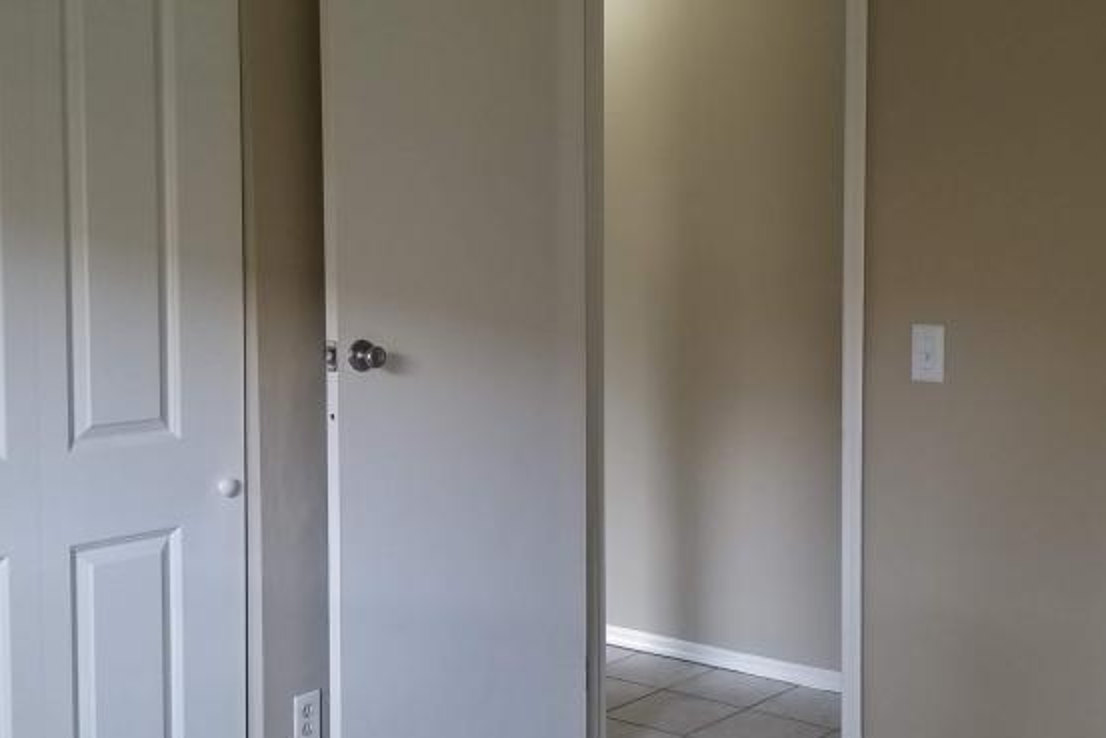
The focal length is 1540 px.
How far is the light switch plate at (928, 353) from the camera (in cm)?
321.9
